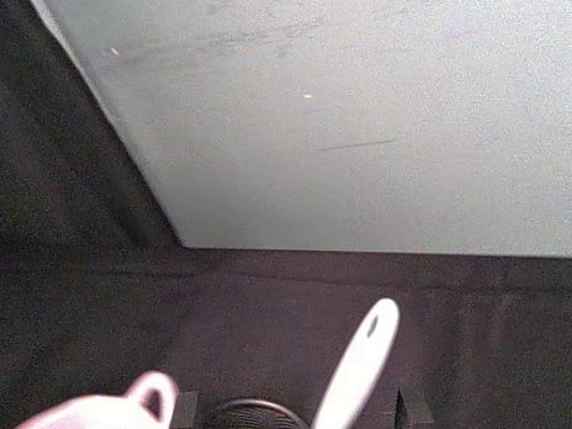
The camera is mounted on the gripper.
Need depth of the spot at pixel column 249, row 374 from the camera. Answer: 0.384m.
Find the depth of the spot at pixel column 197, row 218. Answer: 1.020m.
Depth of the spot at pixel column 536, row 339 from the viewer? Answer: 0.324m.
Which one's further back, the spot at pixel column 318, row 11 or the spot at pixel column 430, row 244? Answer: The spot at pixel column 430, row 244.
How far away does the spot at pixel column 14, row 211 sit from the point where this was shot? Answer: 0.879m.
How far are the spot at pixel column 536, row 339 and the spot at pixel column 249, row 374 from each other? Answer: 0.209m.
what depth is the spot at pixel column 355, row 176 at Answer: 0.792m.
